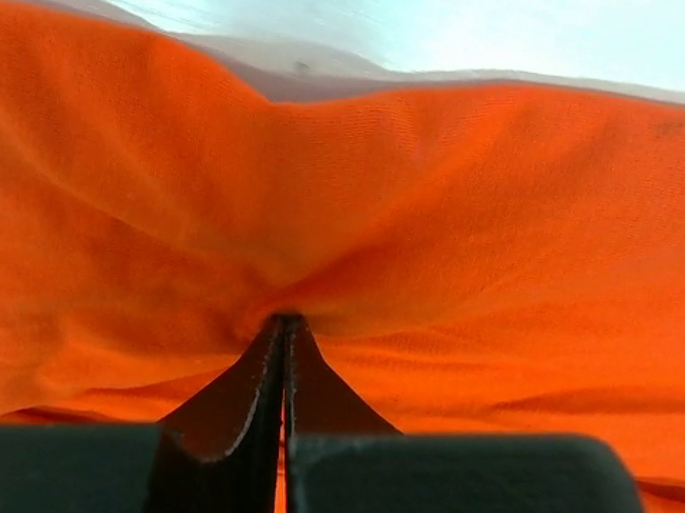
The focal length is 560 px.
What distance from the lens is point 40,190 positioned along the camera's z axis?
0.383 ft

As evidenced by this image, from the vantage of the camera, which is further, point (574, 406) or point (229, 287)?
point (574, 406)

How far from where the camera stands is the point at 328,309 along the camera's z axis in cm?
14.1

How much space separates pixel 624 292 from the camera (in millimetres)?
145

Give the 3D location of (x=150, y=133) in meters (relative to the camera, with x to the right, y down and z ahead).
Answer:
(-0.039, -0.025, 0.112)

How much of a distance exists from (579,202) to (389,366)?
0.064m

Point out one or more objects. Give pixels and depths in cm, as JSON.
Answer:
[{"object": "orange-red t-shirt", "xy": [488, 200], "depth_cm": 12.5}]

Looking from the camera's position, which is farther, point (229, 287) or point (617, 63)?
point (229, 287)

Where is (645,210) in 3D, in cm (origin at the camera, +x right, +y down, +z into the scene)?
(6.9, -1.0, 13.0)

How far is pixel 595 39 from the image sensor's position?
4.37 inches

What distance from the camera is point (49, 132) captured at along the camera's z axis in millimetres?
109

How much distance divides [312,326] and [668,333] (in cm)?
9.5

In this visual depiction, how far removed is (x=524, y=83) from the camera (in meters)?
0.114

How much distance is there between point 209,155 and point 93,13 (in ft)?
0.111

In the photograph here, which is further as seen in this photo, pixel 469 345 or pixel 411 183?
pixel 469 345

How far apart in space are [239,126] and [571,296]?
0.091 m

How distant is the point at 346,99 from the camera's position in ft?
0.371

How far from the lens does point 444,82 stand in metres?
0.114
